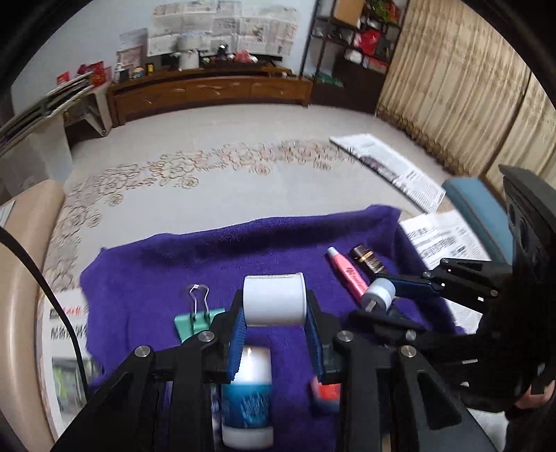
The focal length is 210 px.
Operator: please estimate depth for the white tape roll at (274, 299)
Robot: 10.3 cm
Operator: How far does the folded newspaper at (393, 170) lie from the point of view of this shot?
Robot: 38.8 cm
Operator: Any idea how far the green binder clip at (193, 318) is from the folded newspaper at (393, 170)?
Robot: 44.9 cm
Operator: Looking at this photo, what's the depth of the green binder clip at (193, 318)?
Robot: 14.6 cm
Operator: depth of the purple towel at (278, 243)
Robot: 21.2 cm
Operator: The purple towel at (278, 243) and the white tape roll at (274, 299): distance?
Robot: 11.3 cm
Operator: Who's farther from the camera here, the spot at (157, 138) or the wooden cabinet at (209, 94)?
Robot: the wooden cabinet at (209, 94)
